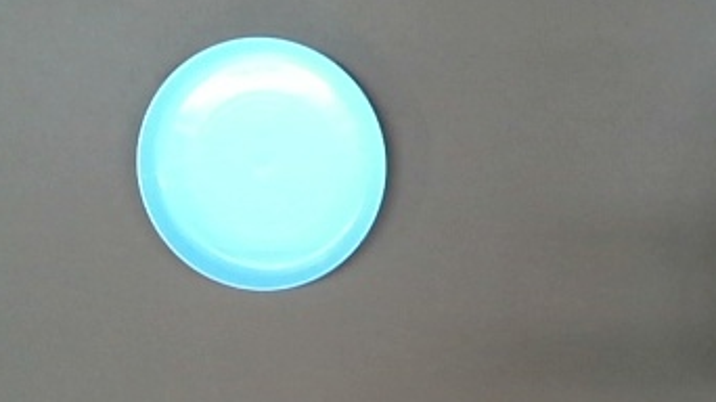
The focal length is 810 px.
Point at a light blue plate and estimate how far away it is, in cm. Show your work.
Location: (262, 149)
Endpoints: (149, 107), (374, 220)
Span in pixels = √((374 - 149)² + (220 - 107)²) = 252 px
True span ≈ 18.5 cm
Distance from the camera = focal length · true span / span in pixels = 810 · 18.5 / 252 = 59.5 cm
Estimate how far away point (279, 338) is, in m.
0.636
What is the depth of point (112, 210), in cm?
62.5
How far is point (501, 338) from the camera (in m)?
0.627
